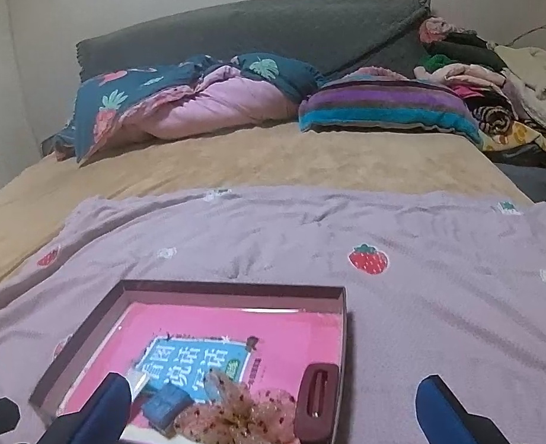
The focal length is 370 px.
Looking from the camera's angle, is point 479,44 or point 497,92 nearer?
point 497,92

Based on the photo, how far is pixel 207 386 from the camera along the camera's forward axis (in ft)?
0.960

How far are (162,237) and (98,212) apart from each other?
22.6 cm

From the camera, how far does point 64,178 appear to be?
3.910 feet

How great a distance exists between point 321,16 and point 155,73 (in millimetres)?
1018

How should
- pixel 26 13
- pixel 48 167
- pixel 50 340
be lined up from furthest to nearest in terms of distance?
pixel 26 13 → pixel 48 167 → pixel 50 340

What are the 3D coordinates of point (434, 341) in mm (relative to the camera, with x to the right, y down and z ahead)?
(174, 123, 347)

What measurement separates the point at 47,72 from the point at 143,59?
0.978 metres

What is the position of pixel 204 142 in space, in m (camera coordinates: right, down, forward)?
(-0.238, -0.286, 1.257)

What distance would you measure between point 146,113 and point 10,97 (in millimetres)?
1916

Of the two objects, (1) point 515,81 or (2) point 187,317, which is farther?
(1) point 515,81

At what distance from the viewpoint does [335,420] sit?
0.829ft

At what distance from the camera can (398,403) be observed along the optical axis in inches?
11.30

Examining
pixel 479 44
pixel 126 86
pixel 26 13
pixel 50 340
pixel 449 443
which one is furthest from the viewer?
pixel 26 13

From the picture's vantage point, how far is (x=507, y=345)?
1.047 feet

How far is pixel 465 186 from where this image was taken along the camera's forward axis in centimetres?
72.3

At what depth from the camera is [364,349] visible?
355 mm

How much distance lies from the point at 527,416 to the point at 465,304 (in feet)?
0.539

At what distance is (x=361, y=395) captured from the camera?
0.993 ft

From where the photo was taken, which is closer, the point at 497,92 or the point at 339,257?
the point at 339,257

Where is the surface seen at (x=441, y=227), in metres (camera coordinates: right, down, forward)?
(0.280, 0.002, 0.563)

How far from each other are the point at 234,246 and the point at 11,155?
8.629 feet

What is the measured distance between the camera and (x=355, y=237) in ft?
1.831
